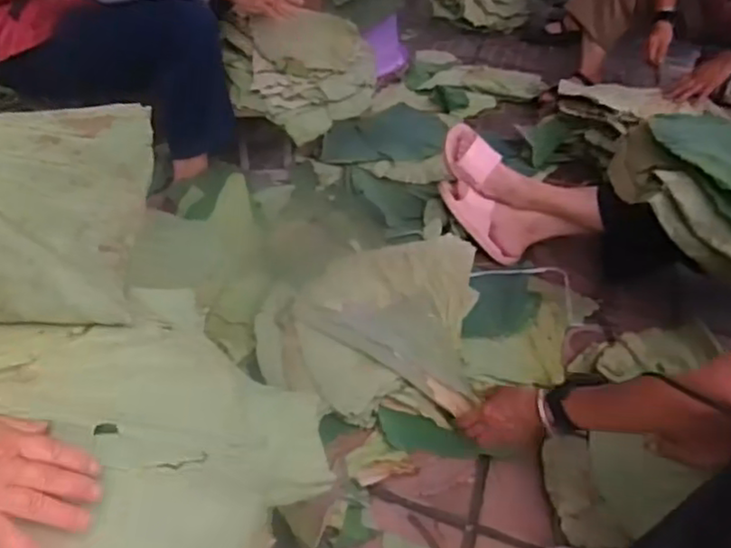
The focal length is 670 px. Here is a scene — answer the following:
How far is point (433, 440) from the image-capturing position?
42.67 inches

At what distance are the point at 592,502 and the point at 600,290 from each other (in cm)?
53.3

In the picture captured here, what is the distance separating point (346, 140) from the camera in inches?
69.40

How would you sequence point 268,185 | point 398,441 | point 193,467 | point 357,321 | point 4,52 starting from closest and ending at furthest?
point 193,467 < point 398,441 < point 357,321 < point 4,52 < point 268,185

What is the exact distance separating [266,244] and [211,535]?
0.885 meters

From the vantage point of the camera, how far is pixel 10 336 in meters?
0.641

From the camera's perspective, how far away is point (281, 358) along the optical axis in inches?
42.65

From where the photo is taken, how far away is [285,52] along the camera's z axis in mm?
1393

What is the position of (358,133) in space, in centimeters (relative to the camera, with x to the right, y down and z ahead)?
(-2.2, -37.9, 179.4)

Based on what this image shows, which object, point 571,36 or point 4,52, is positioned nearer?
point 4,52

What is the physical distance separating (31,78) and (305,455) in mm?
1142

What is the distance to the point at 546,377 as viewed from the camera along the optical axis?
1.183 meters

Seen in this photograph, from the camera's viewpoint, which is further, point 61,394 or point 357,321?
point 357,321

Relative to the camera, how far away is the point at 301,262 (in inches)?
53.46

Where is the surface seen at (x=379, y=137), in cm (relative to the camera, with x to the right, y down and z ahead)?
(3.5, -36.4, 179.1)

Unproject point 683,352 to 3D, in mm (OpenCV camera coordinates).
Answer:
(556, 138, 1257)

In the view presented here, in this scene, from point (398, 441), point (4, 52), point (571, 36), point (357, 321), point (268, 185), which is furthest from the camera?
point (571, 36)

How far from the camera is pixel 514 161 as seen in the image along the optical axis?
183.7 centimetres

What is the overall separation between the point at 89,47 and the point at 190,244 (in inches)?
18.20

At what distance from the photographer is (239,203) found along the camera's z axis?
1.512 meters

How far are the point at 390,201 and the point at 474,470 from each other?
2.215 ft

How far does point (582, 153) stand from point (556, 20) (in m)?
1.028

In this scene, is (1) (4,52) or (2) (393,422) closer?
(2) (393,422)
